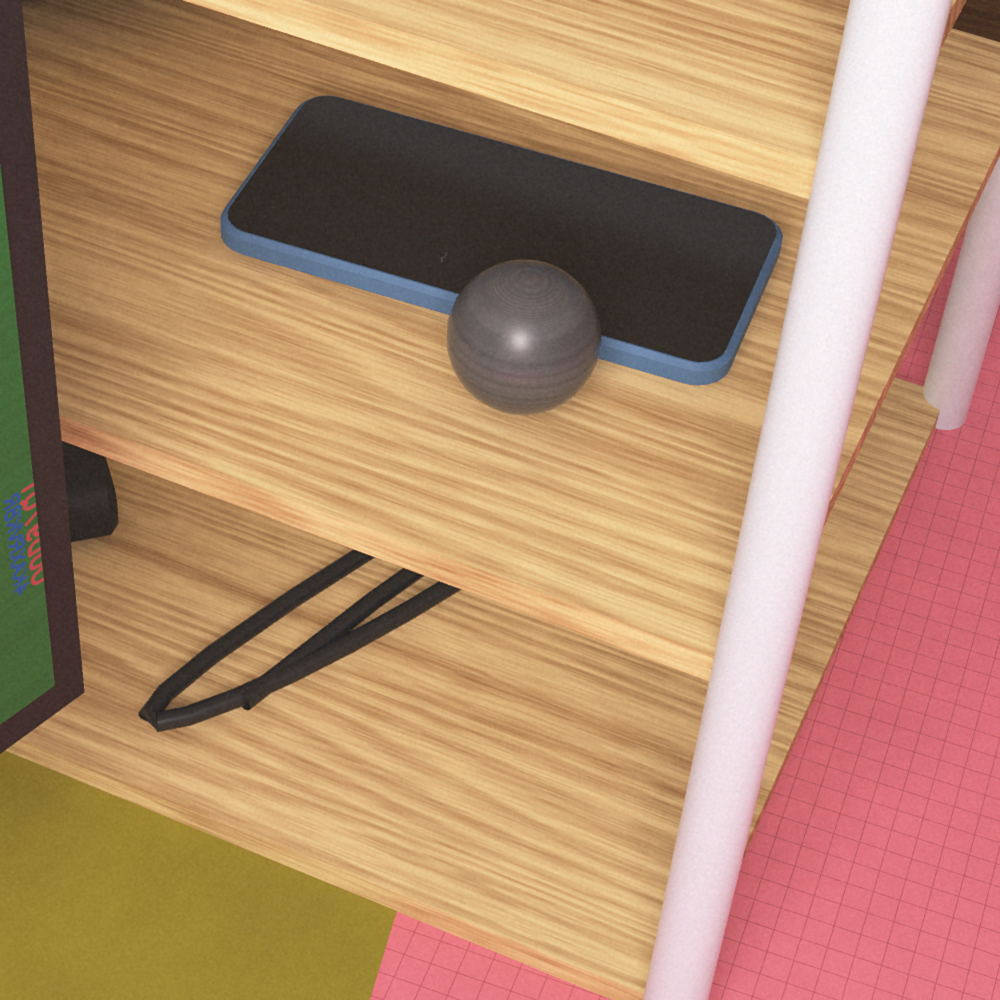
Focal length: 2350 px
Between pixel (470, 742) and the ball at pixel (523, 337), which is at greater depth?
Pixel (470, 742)

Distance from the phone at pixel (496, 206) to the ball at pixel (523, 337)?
0.086m

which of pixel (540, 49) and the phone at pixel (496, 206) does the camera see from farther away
The phone at pixel (496, 206)

